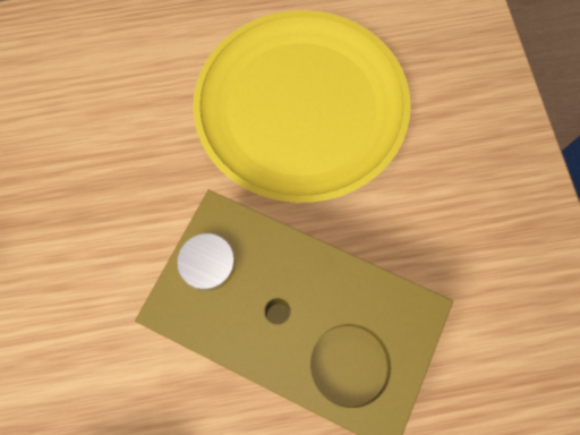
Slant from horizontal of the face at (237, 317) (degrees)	0 degrees
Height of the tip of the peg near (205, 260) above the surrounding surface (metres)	0.008 metres
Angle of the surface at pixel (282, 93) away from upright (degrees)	90 degrees
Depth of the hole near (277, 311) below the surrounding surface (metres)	0.021 metres
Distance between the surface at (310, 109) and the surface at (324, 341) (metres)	0.149 metres
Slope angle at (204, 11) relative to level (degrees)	0 degrees
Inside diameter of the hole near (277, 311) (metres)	0.012 metres
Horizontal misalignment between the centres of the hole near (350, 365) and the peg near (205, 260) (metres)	0.080 metres
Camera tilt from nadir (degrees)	17 degrees
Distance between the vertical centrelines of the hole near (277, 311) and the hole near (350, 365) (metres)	0.040 metres
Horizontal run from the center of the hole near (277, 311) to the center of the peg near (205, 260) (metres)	0.039 metres
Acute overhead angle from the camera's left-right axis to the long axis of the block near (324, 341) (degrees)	26 degrees
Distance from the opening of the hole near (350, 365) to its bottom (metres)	0.010 metres
